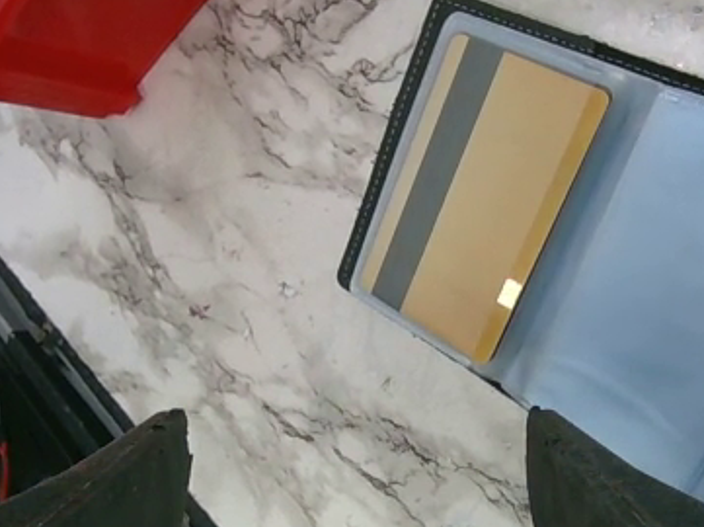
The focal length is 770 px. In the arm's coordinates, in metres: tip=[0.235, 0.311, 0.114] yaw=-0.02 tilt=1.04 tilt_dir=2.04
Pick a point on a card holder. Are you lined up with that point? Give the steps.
Card holder: pixel (662, 254)
Where the gripper would land if lowered straight down: (563, 391)
Offset right in the picture ~ 0.029 m
Offset up in the picture ~ 0.037 m
Picture right, in the arm's axes = (cos(yaw), sin(yaw)) = (cos(-0.02), sin(-0.02)) = (1.000, -0.020)
Picture up, in the arm's axes = (-sin(yaw), cos(yaw)) = (0.020, 1.000)
Move = offset right * picture right + offset up * picture up = 0.029 * (1.000, -0.020) + 0.037 * (0.020, 1.000) = (0.030, 0.036) m
Goal = tip + move = (0.235, 0.311) + (0.030, 0.036) = (0.265, 0.347) m
Distance to move = sqrt(0.030**2 + 0.036**2) = 0.047 m
Lined up (within 0.02 m)? 0.047 >= 0.02, so no
